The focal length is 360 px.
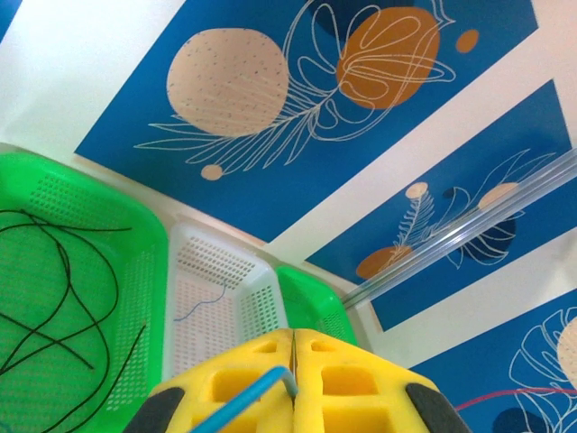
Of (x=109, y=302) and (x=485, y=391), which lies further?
(x=485, y=391)

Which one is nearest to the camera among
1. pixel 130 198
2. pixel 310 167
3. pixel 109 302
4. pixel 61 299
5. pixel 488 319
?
pixel 61 299

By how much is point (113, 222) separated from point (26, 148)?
16.4 centimetres

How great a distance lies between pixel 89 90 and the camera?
0.462m

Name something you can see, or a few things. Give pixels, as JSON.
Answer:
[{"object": "blue cable", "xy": [251, 393]}]

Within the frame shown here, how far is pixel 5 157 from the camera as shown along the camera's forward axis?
469mm

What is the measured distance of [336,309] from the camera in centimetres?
93.2

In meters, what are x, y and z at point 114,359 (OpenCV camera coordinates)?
(-0.247, 0.202, 0.496)

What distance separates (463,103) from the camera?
2.064 ft

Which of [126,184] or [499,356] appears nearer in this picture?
[126,184]

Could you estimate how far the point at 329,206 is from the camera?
74.6 cm

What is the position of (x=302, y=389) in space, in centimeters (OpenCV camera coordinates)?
(0.2, 3.1, 6.3)

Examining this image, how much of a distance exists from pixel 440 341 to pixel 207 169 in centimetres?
69.4

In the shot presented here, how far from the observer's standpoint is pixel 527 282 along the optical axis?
794mm

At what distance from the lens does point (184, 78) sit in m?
0.480

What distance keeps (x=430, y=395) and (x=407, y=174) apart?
715 millimetres

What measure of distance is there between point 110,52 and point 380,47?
366 mm

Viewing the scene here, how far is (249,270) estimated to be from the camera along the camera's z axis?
76.4cm
